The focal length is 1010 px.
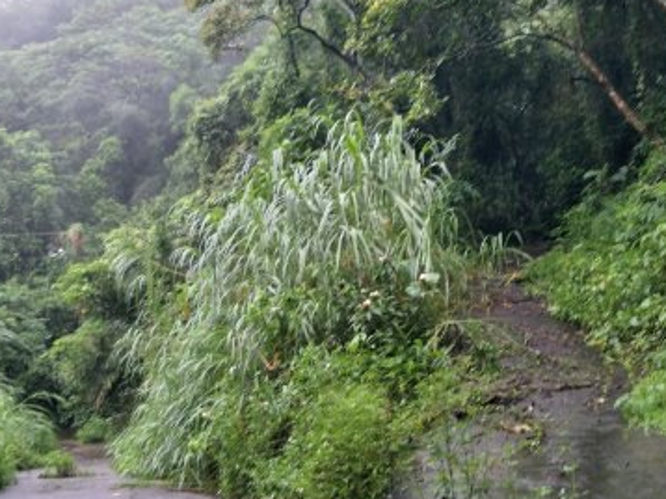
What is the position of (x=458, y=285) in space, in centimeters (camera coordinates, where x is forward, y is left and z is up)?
(863, -108, -31)

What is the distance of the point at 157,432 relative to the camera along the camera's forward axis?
9.26 metres

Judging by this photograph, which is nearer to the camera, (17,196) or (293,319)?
(293,319)

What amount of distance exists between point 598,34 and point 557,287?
4229 mm

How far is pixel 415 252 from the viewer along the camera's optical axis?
8.37 metres

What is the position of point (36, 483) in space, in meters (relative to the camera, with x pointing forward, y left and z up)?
(10.33, 3.05, -2.40)

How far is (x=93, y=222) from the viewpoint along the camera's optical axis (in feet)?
96.0

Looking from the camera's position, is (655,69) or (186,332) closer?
(186,332)

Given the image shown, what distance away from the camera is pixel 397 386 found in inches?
283

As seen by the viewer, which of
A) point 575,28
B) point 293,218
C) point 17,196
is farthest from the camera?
point 17,196

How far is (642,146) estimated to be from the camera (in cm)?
1163

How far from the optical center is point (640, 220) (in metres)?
9.92

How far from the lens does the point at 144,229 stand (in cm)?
1537

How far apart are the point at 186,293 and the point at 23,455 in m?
4.13

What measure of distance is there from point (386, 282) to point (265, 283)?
1110 mm

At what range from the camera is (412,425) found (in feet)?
20.2

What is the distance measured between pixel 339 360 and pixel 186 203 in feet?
21.5

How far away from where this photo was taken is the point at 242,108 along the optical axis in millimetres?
17498

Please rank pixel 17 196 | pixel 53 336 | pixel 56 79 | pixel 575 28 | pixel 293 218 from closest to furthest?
pixel 293 218 → pixel 575 28 → pixel 53 336 → pixel 17 196 → pixel 56 79

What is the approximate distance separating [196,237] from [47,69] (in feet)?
87.1

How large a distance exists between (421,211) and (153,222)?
7266 mm

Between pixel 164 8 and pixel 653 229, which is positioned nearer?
pixel 653 229

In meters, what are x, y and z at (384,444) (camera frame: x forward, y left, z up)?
(5.83, -0.30, -1.13)
